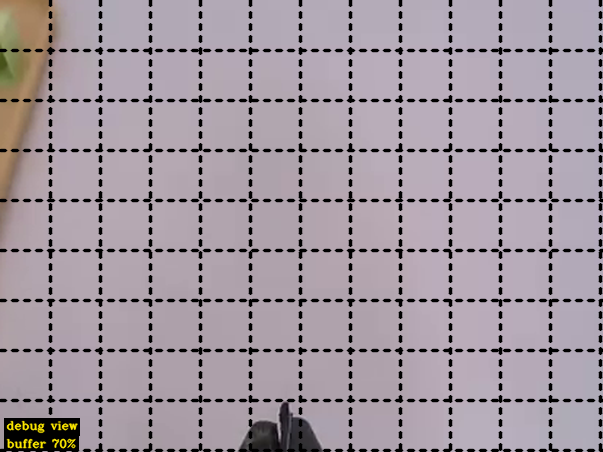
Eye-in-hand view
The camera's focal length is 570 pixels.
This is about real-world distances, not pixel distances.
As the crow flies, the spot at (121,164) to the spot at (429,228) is 143 mm.
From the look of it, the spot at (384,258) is 237 mm from the camera.
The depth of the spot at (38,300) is 216 mm.
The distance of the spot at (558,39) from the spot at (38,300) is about 310 mm.
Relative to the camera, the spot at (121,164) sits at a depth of 261 mm.
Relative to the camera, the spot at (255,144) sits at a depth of 274 mm.
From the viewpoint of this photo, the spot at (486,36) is 335 mm away.
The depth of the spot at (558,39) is 337 mm.
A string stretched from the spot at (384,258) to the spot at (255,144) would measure 86 mm.
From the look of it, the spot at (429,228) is 248 mm from the camera.
